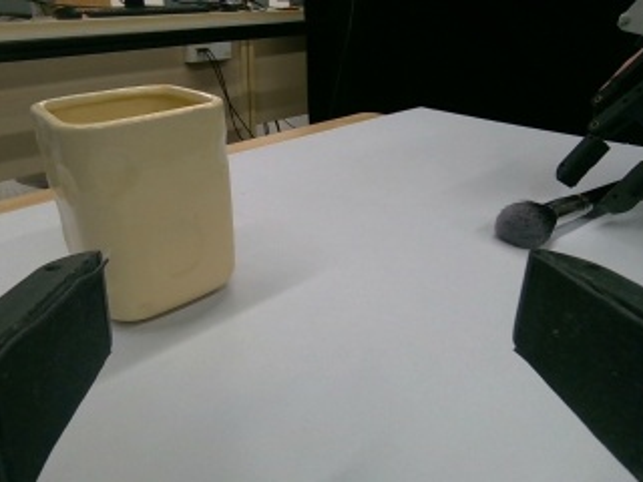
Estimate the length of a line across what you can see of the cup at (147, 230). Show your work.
Real size ≈ 13.2 cm
Edge pixels: (123, 89), (161, 312)
Size in pixels = √((161 - 123)² + (312 - 89)²) = 226 px
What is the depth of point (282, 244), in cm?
31.4
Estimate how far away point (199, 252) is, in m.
0.239
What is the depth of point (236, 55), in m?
1.596
